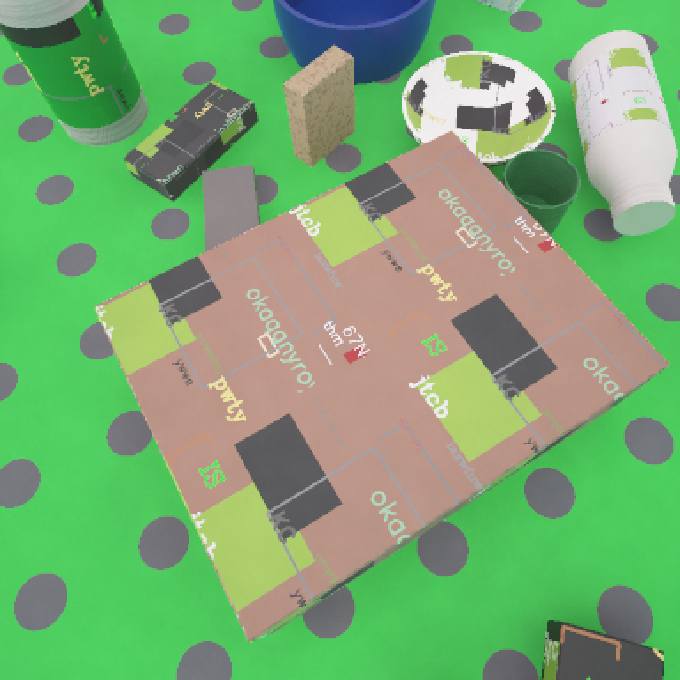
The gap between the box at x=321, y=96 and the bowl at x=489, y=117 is 2.9cm.
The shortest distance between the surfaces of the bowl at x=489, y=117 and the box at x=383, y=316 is 1.3cm.
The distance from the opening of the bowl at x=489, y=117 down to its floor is 2.3cm.
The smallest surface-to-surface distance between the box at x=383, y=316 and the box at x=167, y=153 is 8.8cm.
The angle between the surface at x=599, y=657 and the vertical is 90°.
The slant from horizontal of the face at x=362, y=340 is 0°.
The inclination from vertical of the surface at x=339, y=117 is 0°.
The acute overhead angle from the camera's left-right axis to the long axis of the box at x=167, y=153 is 54°.
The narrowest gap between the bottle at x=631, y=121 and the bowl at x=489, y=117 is 1.7cm.
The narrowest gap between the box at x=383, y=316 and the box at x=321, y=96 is 6.6cm.
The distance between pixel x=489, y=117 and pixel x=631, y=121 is 8.8cm.
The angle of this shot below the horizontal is 65°.
